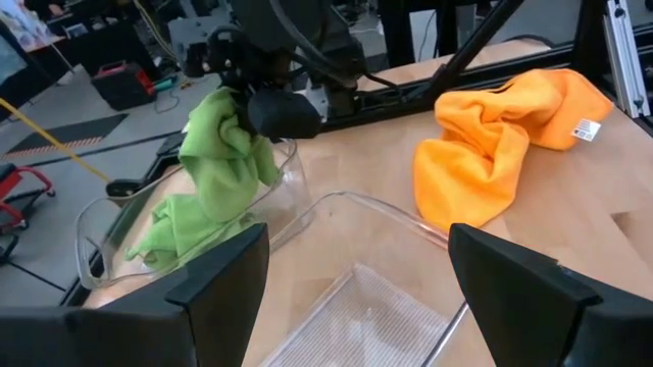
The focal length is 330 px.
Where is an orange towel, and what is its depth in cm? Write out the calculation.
Pixel: (532, 111)
Edges: (417, 203), (562, 69)
Size in pixels = sqrt((562 - 417)^2 + (203 - 69)^2) = 197 px
Actual size ≈ 24.4 cm
Depth = focal length * actual size / size in pixels = 330 * 24.4 / 197 = 40.9 cm
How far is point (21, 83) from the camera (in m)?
4.537
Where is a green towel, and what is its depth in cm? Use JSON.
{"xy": [225, 157], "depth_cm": 34.8}
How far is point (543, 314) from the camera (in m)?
0.066
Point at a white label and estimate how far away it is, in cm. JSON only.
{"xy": [586, 130], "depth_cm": 37.0}
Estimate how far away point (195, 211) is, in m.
0.386
